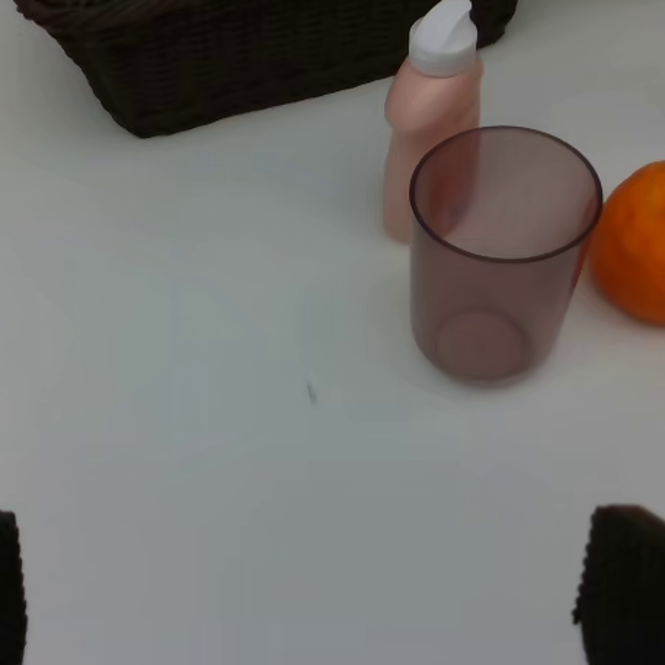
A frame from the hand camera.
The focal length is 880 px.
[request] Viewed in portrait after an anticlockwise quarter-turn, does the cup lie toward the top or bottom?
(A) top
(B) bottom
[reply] A
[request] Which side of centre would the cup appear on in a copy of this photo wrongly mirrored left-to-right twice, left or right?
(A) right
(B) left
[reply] A
